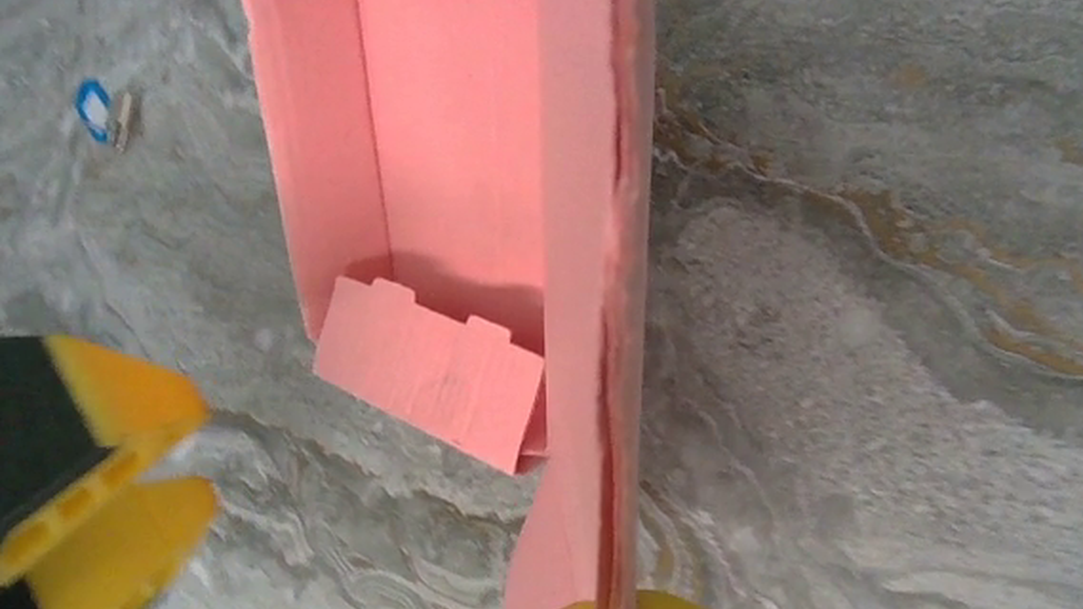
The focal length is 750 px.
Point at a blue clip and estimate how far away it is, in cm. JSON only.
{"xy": [90, 96], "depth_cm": 42.9}
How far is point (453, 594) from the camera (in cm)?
27.9
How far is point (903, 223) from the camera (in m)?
0.21
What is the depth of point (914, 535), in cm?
20.7
